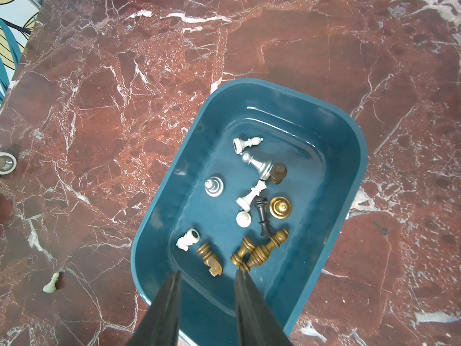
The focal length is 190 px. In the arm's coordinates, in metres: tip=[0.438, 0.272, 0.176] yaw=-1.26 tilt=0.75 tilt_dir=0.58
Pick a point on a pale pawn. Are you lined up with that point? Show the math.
Pale pawn: at (50, 288)
Spot straight below the gripper: (237, 247)
Gap right in the picture ≈ -0.282 m
Gap up in the picture ≈ -0.065 m
Picture right, in the arm's axes = (cos(yaw), sin(yaw)) = (cos(-1.26), sin(-1.26)) = (0.306, -0.952)
Picture up, in the arm's axes = (-sin(yaw), cos(yaw)) = (0.952, 0.306)
Move = gap right * picture right + gap up * picture up = -0.282 * (0.306, -0.952) + (-0.065) * (0.952, 0.306) = (-0.148, 0.249) m
Goal = tip + move = (0.438, 0.272) + (-0.148, 0.249) = (0.290, 0.521) m
Distance to move = sqrt((-0.148)^2 + 0.249^2) = 0.290 m
Lined up (within 0.02 m)? 0.290 >= 0.02, so no
